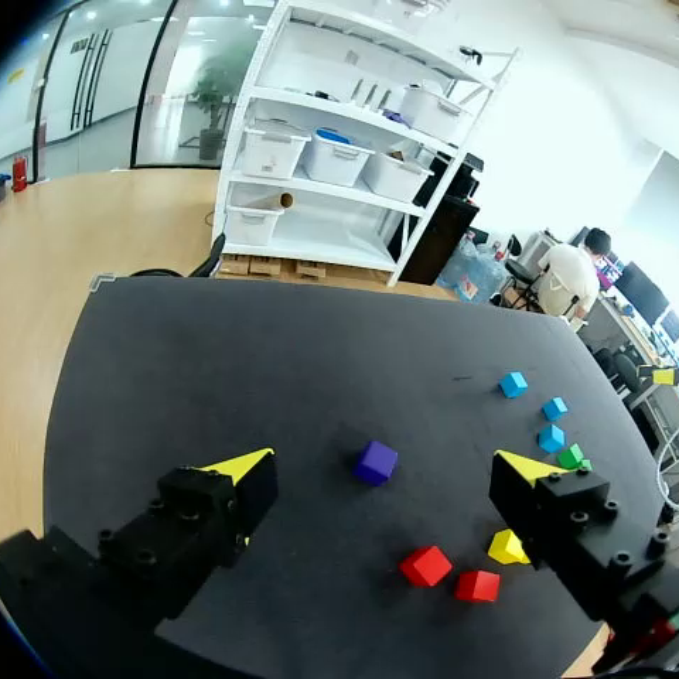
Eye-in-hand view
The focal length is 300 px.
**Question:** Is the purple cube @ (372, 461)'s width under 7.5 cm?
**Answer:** Yes

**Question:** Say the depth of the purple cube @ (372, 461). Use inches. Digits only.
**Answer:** 10.3

